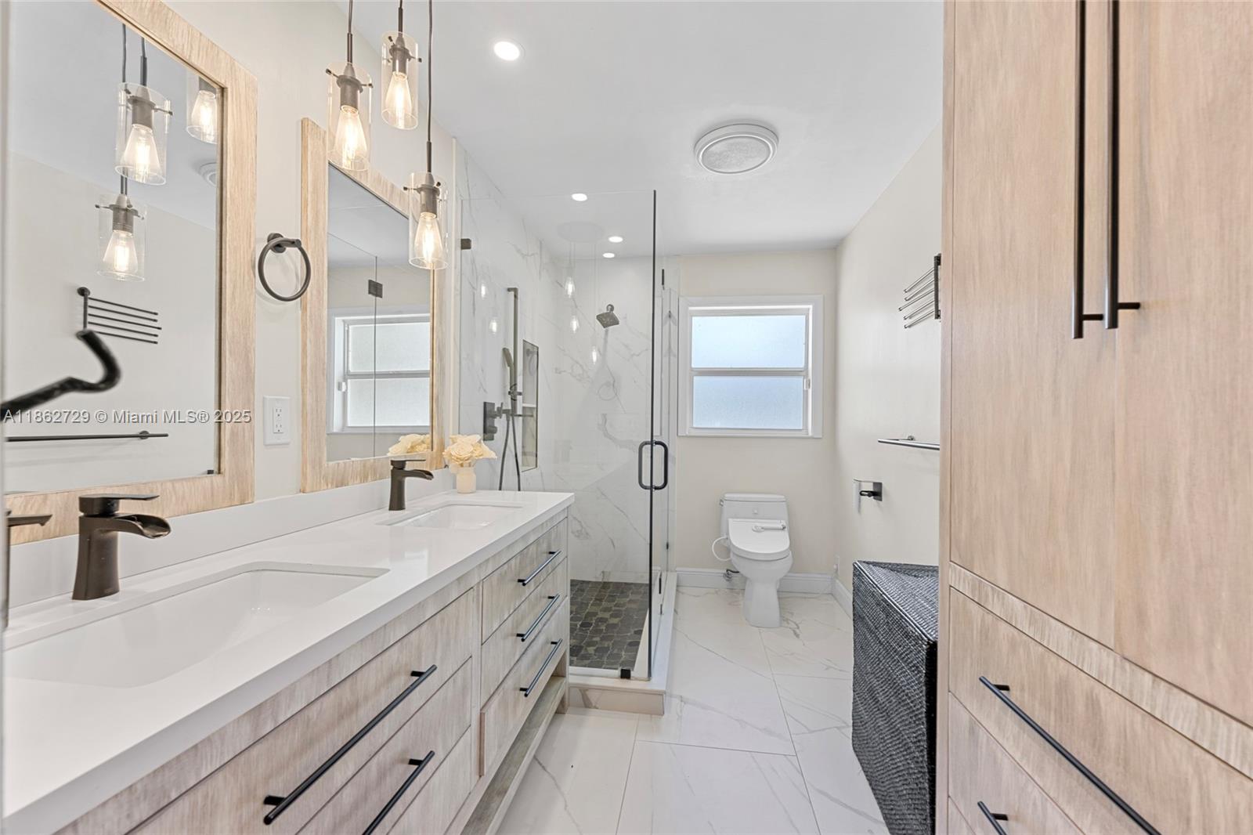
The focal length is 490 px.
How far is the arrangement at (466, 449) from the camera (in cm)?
204.7
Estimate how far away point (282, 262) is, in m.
1.212
